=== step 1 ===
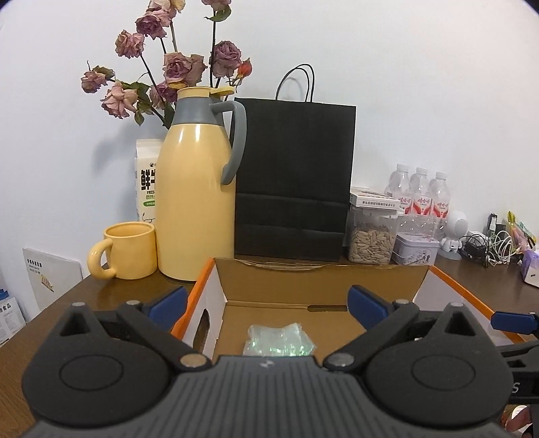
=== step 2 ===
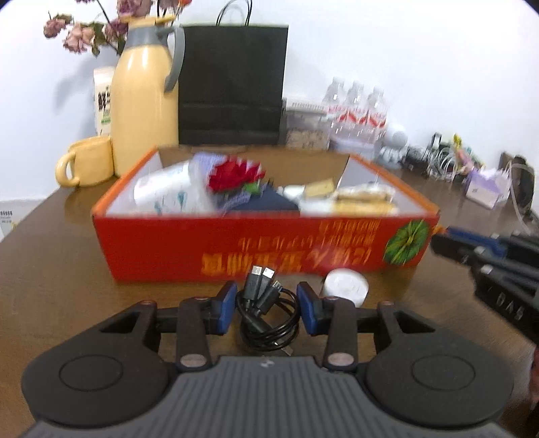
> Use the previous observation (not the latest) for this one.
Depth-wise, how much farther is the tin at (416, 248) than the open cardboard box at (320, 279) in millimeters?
161 mm
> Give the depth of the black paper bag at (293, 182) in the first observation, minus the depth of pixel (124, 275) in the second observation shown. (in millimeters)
303 mm
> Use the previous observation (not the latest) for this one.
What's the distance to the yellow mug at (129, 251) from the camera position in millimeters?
359 mm
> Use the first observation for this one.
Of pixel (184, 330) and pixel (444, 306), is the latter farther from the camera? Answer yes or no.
yes
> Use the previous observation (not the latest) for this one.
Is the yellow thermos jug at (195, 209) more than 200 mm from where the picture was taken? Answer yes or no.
yes
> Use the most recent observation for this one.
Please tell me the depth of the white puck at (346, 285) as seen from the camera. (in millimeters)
212 mm
